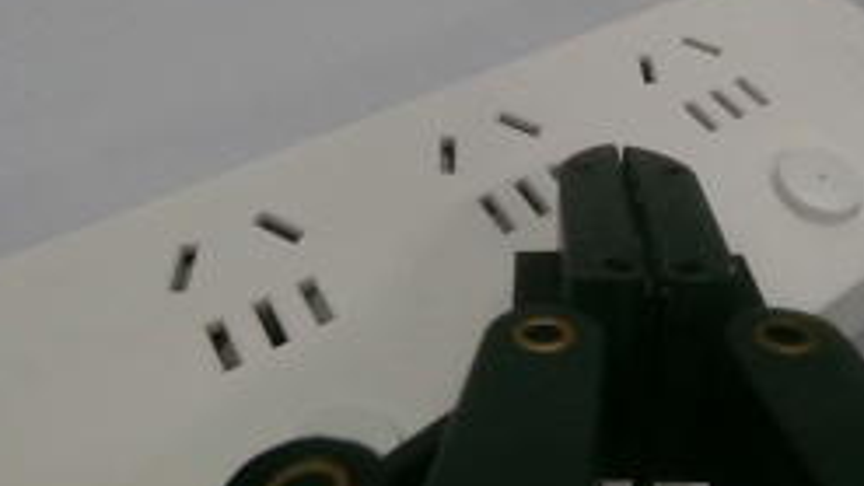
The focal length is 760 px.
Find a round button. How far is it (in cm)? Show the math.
Location: (820, 180)
Edges: (774, 185), (858, 185)
Size in pixels = 858 − 774 = 84 px
True size ≈ 1.4 cm
Distance from the camera = focal length × true size ÷ size in pixels = 760 × 1.4 ÷ 84 = 12.7 cm
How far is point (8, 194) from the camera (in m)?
0.149
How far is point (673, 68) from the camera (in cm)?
14.1
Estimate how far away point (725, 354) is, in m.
0.065
